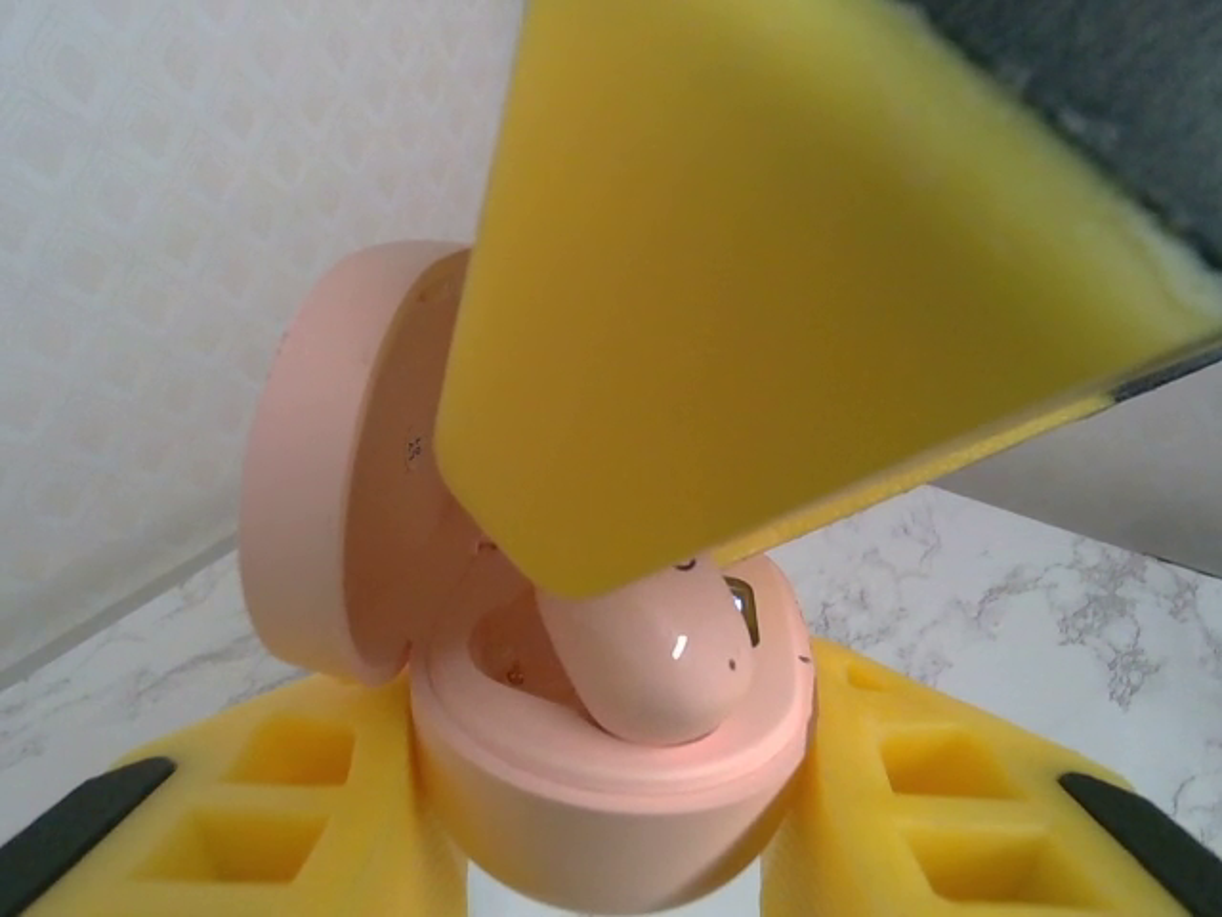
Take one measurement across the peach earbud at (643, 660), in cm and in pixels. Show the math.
Actual size ≈ 1.5 cm
Endpoints: (569, 677), (750, 637)
Size in pixels = √((750 - 569)² + (677 - 637)²) = 185 px
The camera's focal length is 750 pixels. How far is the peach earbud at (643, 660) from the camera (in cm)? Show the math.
Distance = focal length × actual size / size in pixels = 750 × 1.5 / 185 = 6.1 cm
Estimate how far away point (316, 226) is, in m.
0.60
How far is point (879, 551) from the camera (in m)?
0.60
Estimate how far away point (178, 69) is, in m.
0.47
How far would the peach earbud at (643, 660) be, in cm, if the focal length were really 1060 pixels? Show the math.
Distance = focal length × actual size / size in pixels = 1060 × 1.5 / 185 = 8.6 cm
